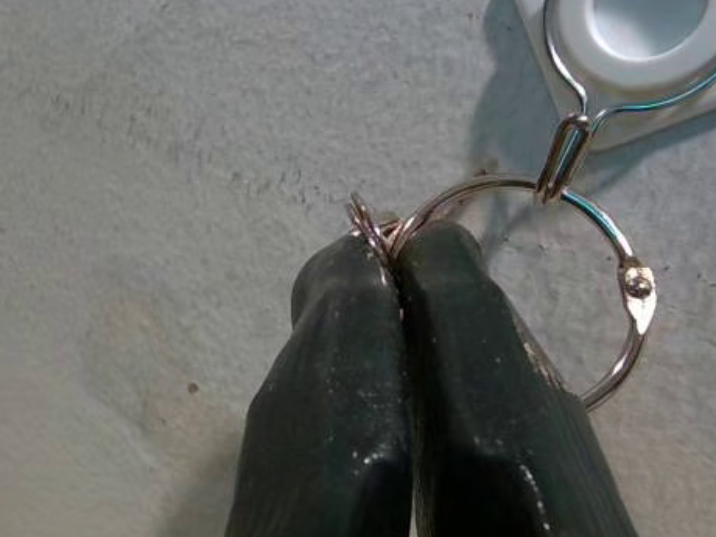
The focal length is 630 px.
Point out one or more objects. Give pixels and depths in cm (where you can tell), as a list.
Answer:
- thin silver metal key ring [558,282]
- white square adhesive hook [660,2]: 9.6 cm

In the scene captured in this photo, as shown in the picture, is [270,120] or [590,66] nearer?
[590,66]

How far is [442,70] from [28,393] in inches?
7.22

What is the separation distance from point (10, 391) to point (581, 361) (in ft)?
0.651

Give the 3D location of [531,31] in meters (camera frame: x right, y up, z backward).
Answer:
(0.030, 0.041, -0.107)

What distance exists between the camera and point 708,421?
4.37 inches

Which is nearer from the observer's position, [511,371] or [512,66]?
[511,371]

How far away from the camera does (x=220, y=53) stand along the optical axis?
146 mm

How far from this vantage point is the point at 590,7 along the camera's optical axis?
10.0 centimetres

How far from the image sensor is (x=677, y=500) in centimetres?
11.7

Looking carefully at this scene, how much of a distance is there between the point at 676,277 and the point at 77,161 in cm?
15.7

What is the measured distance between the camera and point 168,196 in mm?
164

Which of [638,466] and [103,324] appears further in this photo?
[103,324]

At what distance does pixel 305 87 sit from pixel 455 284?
2.63 inches

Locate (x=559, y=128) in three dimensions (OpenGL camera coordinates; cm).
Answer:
(3.4, 2.4, -10.8)

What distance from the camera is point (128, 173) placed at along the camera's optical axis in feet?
0.559

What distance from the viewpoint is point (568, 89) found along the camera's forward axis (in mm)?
106

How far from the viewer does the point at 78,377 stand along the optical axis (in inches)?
7.96
